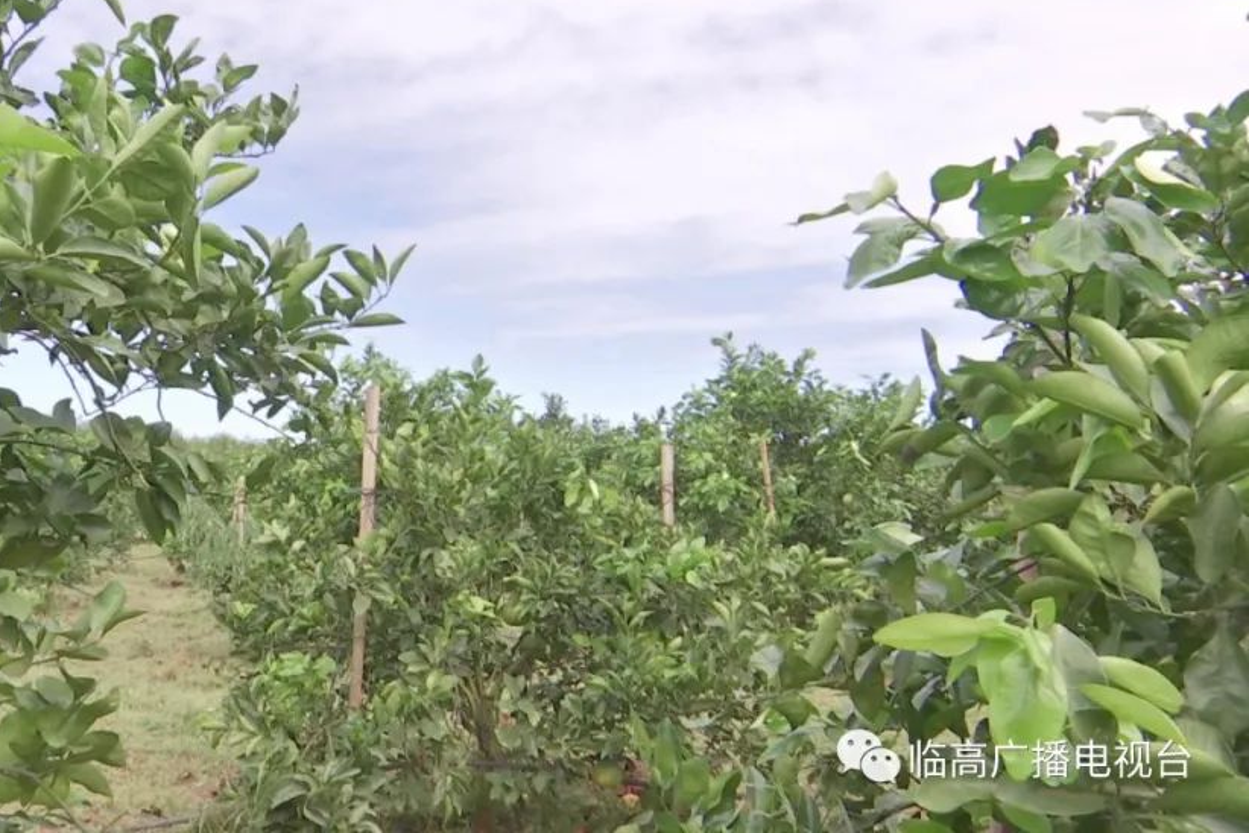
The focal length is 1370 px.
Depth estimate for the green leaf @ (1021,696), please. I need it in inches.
approx. 25.9 inches
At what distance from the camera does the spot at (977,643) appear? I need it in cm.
approx. 68.6 centimetres
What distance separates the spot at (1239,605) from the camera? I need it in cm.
approx. 80.4 centimetres
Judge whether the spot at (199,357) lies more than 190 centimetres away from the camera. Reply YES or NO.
NO
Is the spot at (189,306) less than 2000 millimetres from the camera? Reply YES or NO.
YES
